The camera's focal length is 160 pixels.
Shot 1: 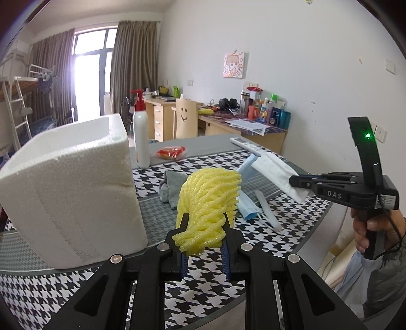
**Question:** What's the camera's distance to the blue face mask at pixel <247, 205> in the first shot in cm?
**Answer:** about 28.4 centimetres

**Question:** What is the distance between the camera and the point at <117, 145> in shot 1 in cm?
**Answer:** about 11.4 centimetres

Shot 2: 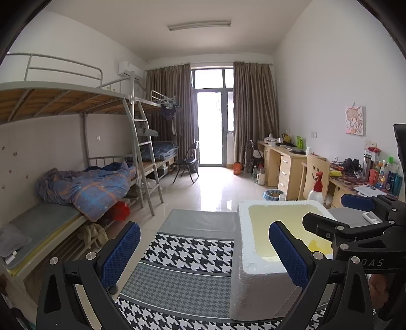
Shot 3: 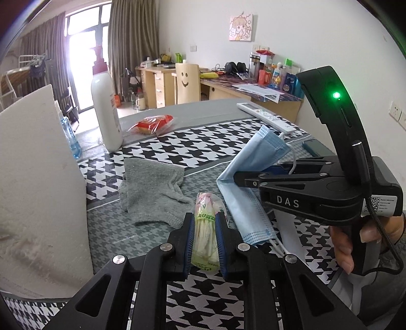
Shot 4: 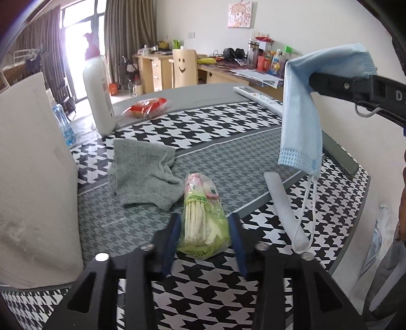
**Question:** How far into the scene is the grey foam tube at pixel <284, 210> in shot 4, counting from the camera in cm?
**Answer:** about 15.4 centimetres

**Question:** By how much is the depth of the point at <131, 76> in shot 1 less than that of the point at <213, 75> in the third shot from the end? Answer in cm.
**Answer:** 69.7 centimetres

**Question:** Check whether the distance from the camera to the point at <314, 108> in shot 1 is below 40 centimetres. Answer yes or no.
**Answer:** no

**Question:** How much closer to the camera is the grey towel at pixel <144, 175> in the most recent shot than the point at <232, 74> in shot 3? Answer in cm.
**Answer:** 90.9 centimetres

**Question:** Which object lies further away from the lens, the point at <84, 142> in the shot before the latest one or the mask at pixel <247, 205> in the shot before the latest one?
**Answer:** the point at <84, 142> in the shot before the latest one

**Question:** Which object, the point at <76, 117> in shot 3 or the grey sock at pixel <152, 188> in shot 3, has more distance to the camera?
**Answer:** the point at <76, 117> in shot 3

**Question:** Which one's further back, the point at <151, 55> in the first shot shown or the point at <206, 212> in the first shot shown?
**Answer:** the point at <151, 55> in the first shot shown

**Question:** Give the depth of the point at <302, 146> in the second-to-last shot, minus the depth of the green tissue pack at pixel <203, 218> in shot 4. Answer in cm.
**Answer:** 20.0 centimetres

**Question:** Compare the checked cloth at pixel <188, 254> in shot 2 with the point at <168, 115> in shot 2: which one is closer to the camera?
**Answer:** the checked cloth at pixel <188, 254> in shot 2

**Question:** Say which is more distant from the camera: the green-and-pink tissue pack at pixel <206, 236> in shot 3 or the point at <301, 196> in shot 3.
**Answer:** the green-and-pink tissue pack at pixel <206, 236> in shot 3

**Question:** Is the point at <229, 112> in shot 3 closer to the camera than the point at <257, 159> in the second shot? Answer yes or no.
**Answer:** yes

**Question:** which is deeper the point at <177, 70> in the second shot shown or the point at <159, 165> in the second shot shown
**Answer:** the point at <177, 70> in the second shot shown

